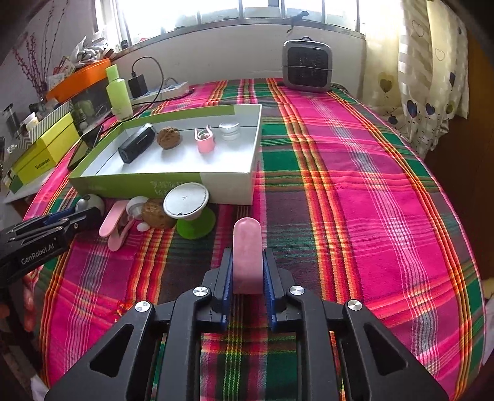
Question: Horizontally in the photo, is the path from the green box near (173, 185) to the checked cloth near (370, 216) to the right or to the left?
Answer: right

Question: How far should the pink block near (247, 250) move left/right, up/down and forward/back, in the camera's frame, to reach where the checked cloth near (370, 216) is? Answer in centimeters. Count left and up and forward as positive.
Answer: [-11.0, 1.7, 3.3]

Question: To get to the green box near (173, 185), what vertical direction in the photo does the pink block near (247, 250) need to move in?
Answer: up

